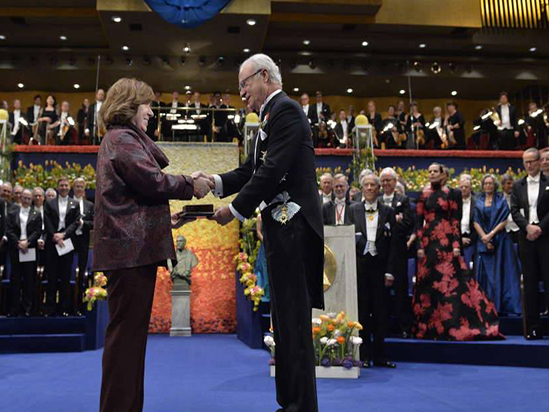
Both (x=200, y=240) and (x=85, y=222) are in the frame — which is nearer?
(x=85, y=222)

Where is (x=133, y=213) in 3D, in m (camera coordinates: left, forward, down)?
(0.59, 2.48, 0.03)

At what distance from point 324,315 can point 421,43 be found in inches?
485

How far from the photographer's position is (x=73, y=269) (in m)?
7.79

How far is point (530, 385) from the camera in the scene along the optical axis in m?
4.08

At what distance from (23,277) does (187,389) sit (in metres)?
3.69

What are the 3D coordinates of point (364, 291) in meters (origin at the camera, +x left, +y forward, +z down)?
(-0.77, 5.23, 0.74)

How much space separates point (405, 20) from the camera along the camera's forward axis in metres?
14.4

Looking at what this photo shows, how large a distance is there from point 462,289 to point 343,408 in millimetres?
2749

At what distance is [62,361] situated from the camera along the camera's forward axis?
5279mm

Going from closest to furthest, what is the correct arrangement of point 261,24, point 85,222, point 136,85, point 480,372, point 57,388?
point 136,85
point 57,388
point 480,372
point 85,222
point 261,24

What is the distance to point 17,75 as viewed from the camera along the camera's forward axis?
15.8 m

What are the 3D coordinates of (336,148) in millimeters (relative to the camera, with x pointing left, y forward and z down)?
(-1139, 11189, -1065)

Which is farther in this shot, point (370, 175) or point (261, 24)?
point (261, 24)

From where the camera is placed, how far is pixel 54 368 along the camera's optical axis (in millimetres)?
4785

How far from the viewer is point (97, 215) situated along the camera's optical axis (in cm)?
254

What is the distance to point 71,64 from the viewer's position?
607 inches

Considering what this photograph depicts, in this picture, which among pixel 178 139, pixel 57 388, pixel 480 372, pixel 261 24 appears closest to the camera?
pixel 57 388

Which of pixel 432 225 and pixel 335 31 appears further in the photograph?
pixel 335 31

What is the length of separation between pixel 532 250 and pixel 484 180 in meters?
1.42

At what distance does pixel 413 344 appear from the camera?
550 centimetres

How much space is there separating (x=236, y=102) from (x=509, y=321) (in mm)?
13145

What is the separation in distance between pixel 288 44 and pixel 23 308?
432 inches
